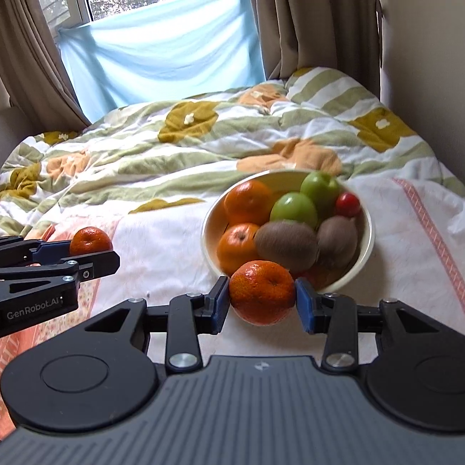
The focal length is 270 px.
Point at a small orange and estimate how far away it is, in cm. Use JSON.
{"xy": [261, 288], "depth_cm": 12.8}
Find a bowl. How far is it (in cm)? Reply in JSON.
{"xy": [283, 181], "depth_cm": 37.5}
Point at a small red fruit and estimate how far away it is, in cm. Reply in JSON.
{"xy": [347, 205], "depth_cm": 29.9}
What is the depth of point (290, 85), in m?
1.115
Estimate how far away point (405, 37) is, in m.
0.841
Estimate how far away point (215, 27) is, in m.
1.158
